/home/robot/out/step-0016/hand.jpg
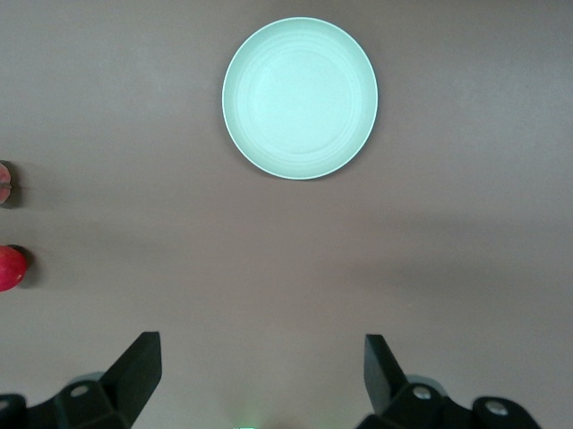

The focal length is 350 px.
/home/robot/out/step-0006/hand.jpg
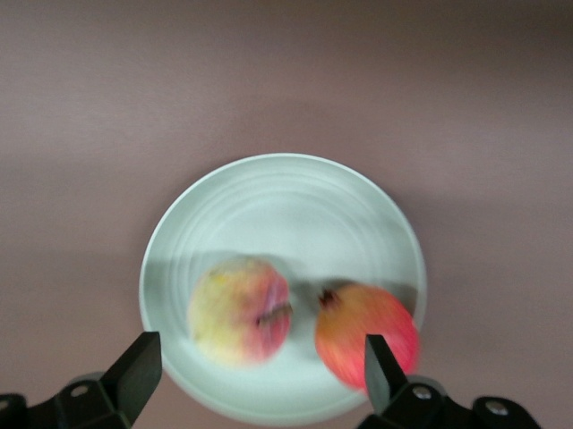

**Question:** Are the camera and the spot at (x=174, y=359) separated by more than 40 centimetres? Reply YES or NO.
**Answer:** NO.

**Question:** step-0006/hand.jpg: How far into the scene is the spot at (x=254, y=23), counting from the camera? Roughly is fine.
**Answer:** Close to 27 centimetres.

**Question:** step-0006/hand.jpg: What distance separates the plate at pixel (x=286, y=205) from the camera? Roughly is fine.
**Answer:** About 29 centimetres from the camera.

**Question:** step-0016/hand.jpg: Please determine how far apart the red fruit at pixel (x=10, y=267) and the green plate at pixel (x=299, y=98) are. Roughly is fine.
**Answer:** Around 54 centimetres.

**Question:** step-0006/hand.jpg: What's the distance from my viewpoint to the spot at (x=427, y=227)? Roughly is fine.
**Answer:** Depth: 30 centimetres.

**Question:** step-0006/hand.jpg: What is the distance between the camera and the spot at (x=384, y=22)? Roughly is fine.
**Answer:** 28 centimetres, roughly.

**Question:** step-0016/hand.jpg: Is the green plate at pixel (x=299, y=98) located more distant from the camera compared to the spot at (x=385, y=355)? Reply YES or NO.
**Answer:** YES.

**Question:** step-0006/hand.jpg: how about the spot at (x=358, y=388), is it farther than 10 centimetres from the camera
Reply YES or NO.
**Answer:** YES.

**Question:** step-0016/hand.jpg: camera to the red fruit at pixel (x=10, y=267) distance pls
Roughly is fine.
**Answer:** I'd say 56 centimetres.

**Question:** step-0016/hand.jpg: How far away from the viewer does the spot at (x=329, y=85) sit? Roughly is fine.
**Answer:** Somewhere near 52 centimetres.

